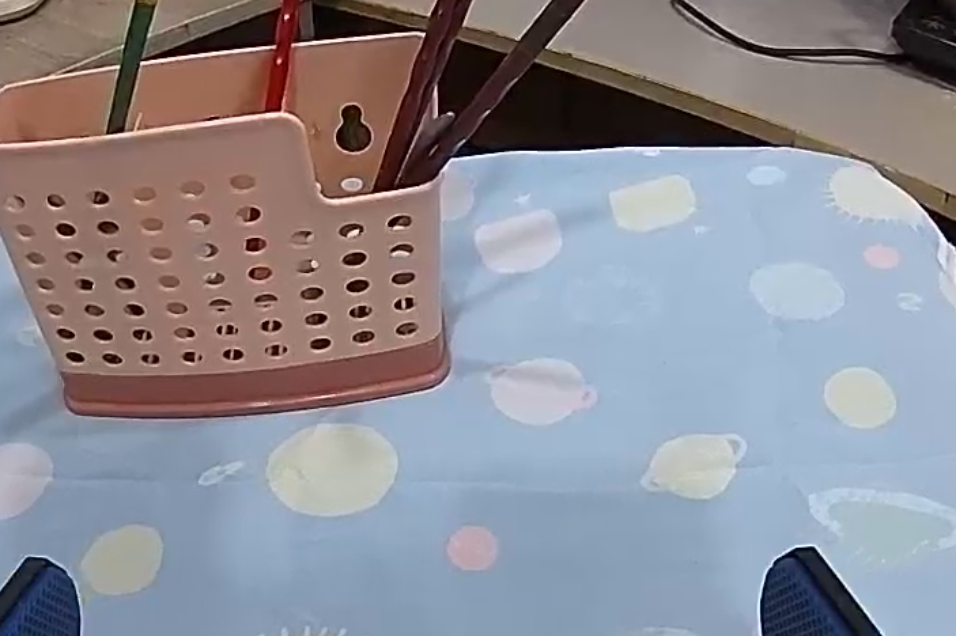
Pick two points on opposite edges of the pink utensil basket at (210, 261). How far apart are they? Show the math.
Actual size ~ 16.0 cm
Opposite edges: (190, 55), (230, 414)
Size in pixels = sqrt((230 - 190)**2 + (414 - 55)**2) = 361 px
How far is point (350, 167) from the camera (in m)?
0.372
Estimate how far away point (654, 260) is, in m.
0.429
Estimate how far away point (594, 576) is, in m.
0.297
